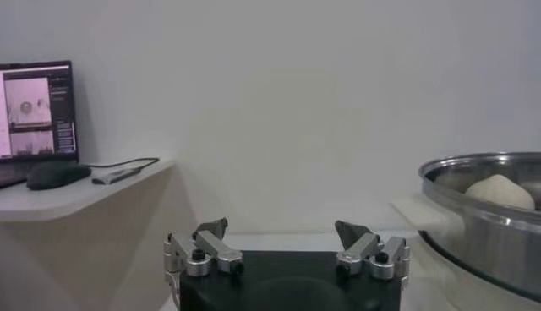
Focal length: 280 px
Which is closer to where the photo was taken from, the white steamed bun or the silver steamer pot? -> the silver steamer pot
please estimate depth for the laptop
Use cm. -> ~67.5 centimetres
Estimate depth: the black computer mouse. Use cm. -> ~48.0 centimetres
